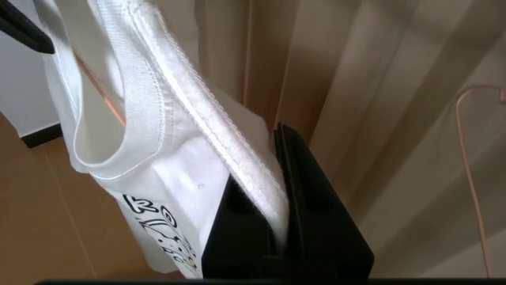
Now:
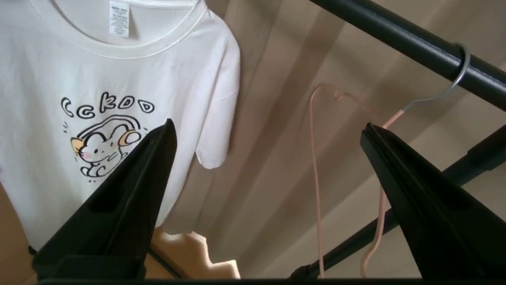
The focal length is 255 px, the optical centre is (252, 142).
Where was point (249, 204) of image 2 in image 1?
[371, 221]
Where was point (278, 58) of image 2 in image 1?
[413, 61]
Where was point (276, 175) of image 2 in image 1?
[406, 191]
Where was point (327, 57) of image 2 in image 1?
[485, 53]
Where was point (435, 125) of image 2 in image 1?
out of view
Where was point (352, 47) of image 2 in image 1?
out of view
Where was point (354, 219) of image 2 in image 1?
out of view
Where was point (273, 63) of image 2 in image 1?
[407, 68]
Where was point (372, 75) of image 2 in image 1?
out of view
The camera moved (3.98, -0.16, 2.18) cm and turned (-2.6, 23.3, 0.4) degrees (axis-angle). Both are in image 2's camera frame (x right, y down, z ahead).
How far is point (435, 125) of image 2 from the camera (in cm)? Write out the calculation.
Match in image 1: out of view, so can't triangulate
Estimated depth ≈ 43.3 cm
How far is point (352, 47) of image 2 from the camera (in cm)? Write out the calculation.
Match in image 1: out of view, so can't triangulate
Estimated depth ≈ 44.9 cm
